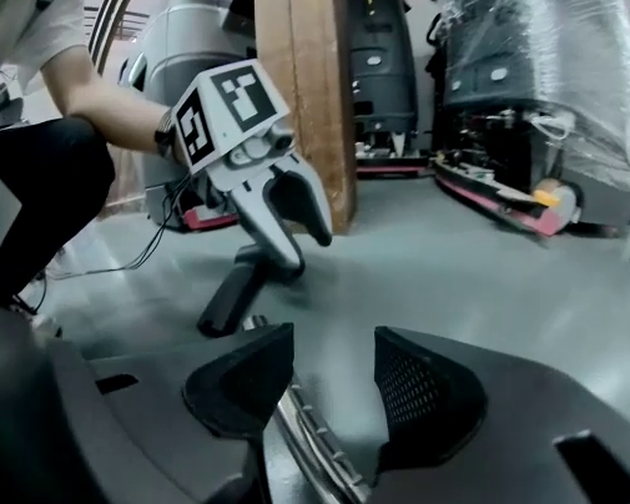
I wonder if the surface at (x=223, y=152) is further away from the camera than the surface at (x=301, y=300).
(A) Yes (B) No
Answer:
B
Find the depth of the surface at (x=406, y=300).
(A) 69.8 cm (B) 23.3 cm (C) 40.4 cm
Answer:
B
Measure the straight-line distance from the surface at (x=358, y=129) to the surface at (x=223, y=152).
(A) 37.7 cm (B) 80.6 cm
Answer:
B
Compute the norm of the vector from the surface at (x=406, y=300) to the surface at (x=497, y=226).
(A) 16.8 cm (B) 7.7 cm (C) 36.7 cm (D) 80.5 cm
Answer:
C
